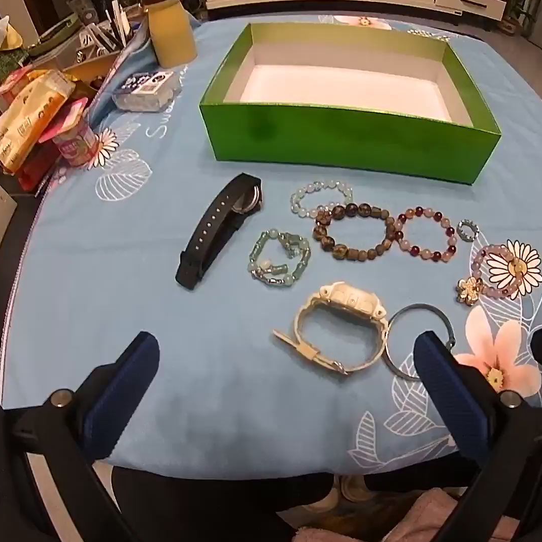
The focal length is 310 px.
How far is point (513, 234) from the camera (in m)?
0.250
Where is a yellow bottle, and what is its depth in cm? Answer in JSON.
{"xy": [168, 21], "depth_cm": 35.8}
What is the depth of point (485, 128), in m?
0.241
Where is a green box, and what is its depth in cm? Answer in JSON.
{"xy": [404, 124], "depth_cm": 23.2}
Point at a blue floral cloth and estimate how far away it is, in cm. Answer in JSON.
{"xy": [233, 404], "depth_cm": 19.7}
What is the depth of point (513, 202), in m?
0.269
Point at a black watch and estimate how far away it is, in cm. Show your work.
Pixel: (239, 199)
Edges: (175, 277), (257, 178)
Size in the image = sqrt((257 - 175)^2 + (277 - 178)^2) = 129 px
Real size: about 10.9 cm
Depth = focal length * real size / size in the image = 310 * 10.9 / 129 = 26.2 cm
